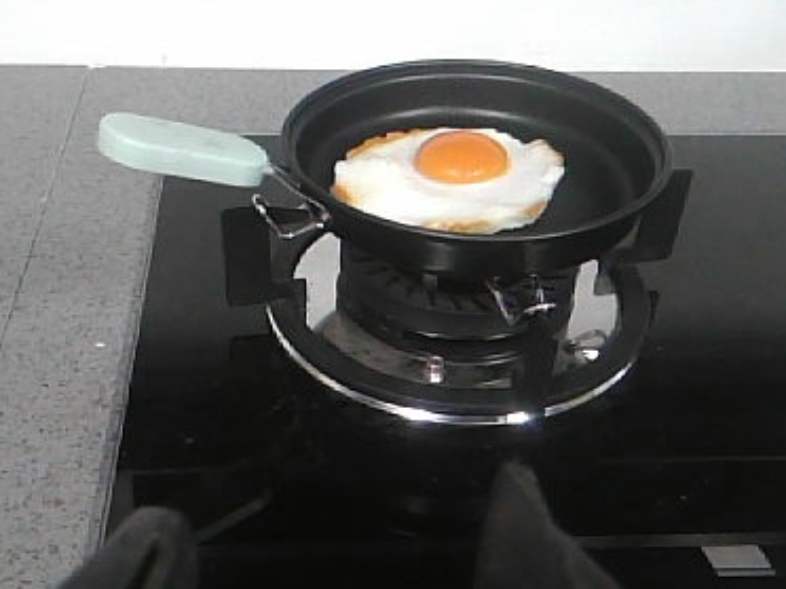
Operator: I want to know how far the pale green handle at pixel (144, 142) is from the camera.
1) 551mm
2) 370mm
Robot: 2
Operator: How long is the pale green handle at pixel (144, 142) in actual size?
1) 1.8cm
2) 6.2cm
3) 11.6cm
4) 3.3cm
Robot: 2
